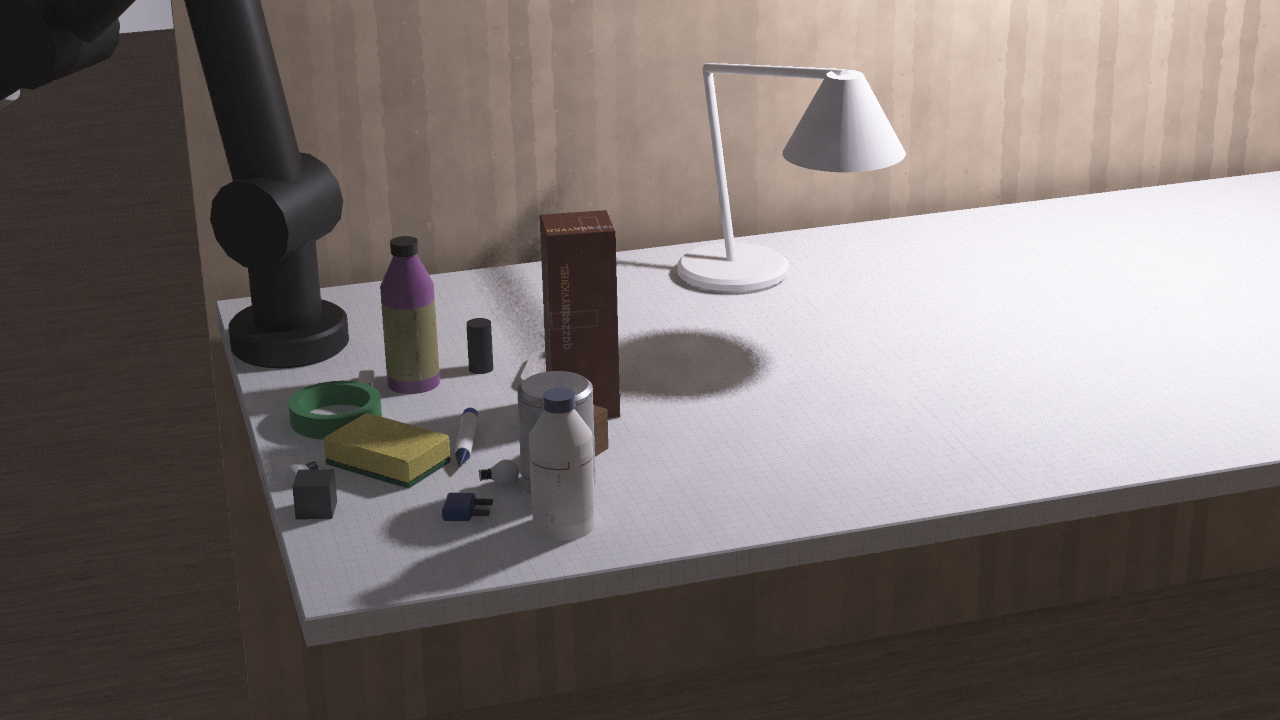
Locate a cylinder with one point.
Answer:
[479, 345]

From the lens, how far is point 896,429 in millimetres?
2164

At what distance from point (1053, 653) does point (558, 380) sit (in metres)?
1.257

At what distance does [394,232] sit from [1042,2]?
907mm

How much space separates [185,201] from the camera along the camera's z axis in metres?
4.899

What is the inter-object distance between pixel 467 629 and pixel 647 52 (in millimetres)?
837

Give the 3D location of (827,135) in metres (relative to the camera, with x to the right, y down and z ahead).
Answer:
(0.204, -0.244, 2.243)

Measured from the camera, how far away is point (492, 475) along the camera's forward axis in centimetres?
205.4

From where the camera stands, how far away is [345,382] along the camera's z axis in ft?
7.355

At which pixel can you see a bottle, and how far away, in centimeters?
(561, 470), 192.7 centimeters

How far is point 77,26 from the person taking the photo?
2.276 metres

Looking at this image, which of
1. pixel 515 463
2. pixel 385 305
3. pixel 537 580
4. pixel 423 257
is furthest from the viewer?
pixel 423 257

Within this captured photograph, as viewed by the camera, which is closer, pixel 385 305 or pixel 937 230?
pixel 385 305

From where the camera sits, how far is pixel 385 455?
2.063 metres

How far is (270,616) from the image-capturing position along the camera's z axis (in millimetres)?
2751

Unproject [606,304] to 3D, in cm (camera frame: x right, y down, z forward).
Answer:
(-3.5, -5.8, 214.8)

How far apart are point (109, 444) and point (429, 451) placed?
5.852 ft

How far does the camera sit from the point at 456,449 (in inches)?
82.96

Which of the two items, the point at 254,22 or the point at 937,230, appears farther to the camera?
the point at 937,230
